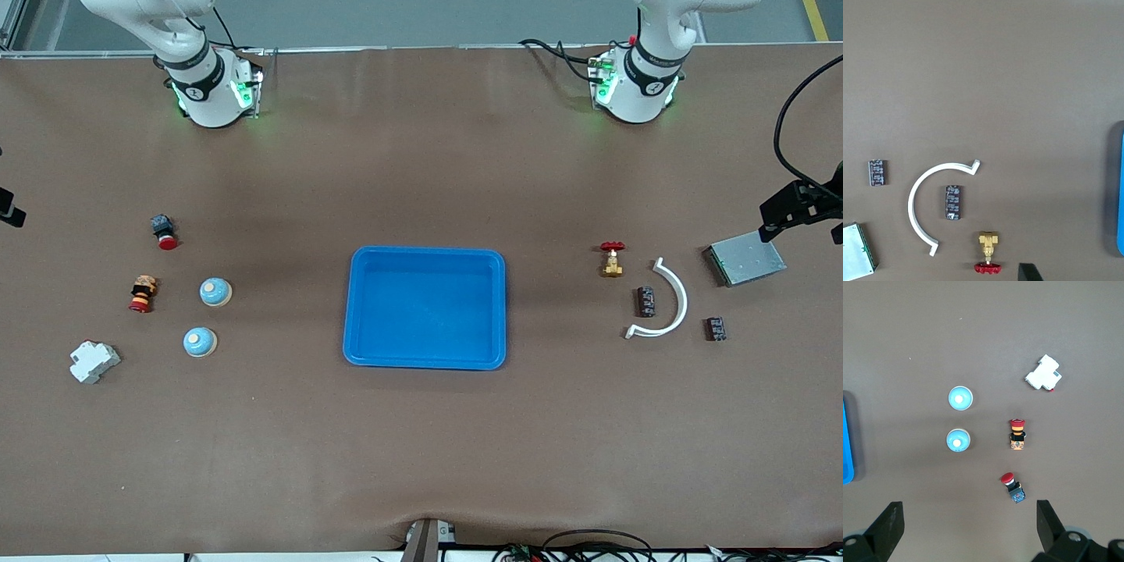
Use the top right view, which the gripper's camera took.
I need to line up with the capacitors at (877, 173). How far sideways in inches? Round it. Return JSON. Use signs: + is left. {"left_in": 5}
Project the fingertip-to-capacitors at (877, 173) vector onto the approach axis: how long is it in inches? Round it. Return JSON. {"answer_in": 16}
